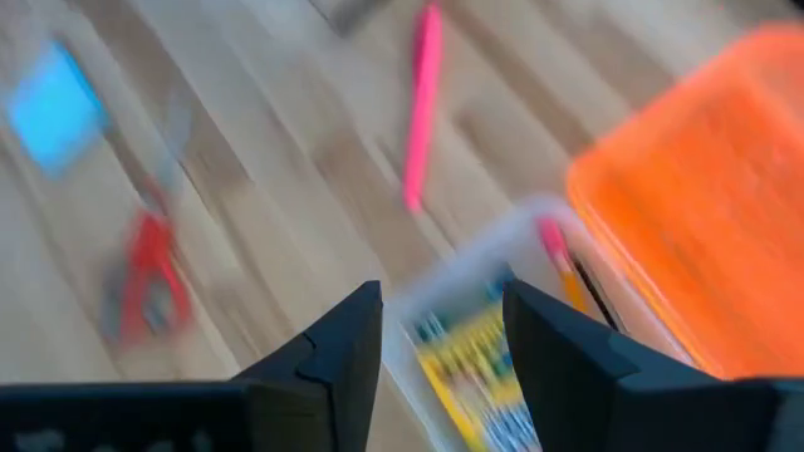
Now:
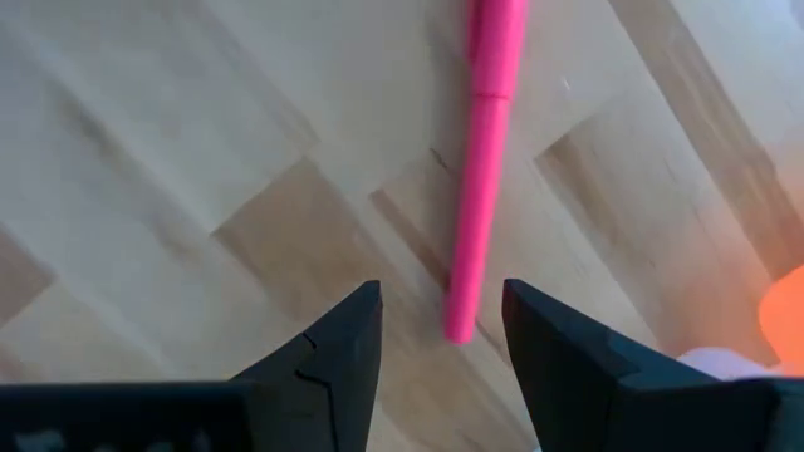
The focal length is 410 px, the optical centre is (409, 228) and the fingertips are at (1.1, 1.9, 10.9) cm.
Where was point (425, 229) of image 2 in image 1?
[398, 155]
